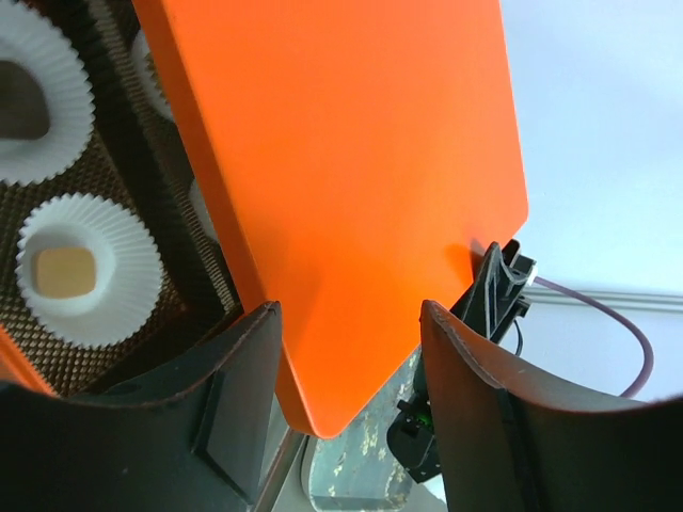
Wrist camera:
- If something is placed just right of the orange lid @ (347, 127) in the picture, is it on the side of the orange lid that faces the white paper cup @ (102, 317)? Answer in JSON.
- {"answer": "no"}
- If you read the image row by row starting at the top edge, which of the orange lid or the white paper cup comes up first? Answer in JSON.
- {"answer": "the orange lid"}
- If the image is given a quarter turn clockwise, would the orange lid end up above or below the white paper cup? Answer in JSON.
- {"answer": "below"}
- A caption banner slides in from one edge of the photo. From which edge, top or bottom, must it come to cover the white paper cup before the orange lid? Answer in JSON.
- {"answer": "bottom"}
